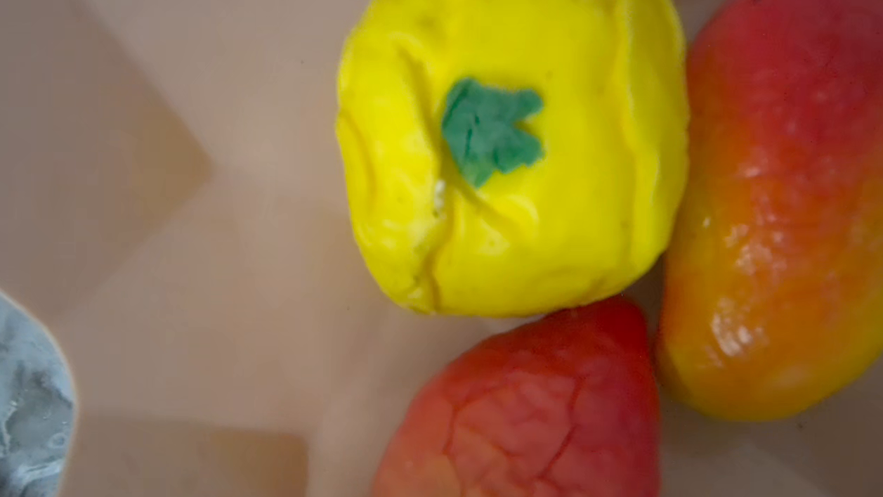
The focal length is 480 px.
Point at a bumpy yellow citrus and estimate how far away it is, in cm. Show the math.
Position in the image: (507, 124)
Edges: (343, 155), (685, 97)
Apparent size = √((685 - 343)² + (155 - 97)²) = 347 px
Real size ≈ 5.0 cm
Distance = focal length × real size / apparent size = 480 × 5.0 / 347 = 6.9 cm
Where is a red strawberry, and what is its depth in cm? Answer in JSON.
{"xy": [521, 489], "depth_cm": 7.5}
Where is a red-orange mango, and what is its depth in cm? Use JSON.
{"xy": [804, 173], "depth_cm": 7.3}
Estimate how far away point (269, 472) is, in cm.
11.2
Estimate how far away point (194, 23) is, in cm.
10.3
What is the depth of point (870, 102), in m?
0.07
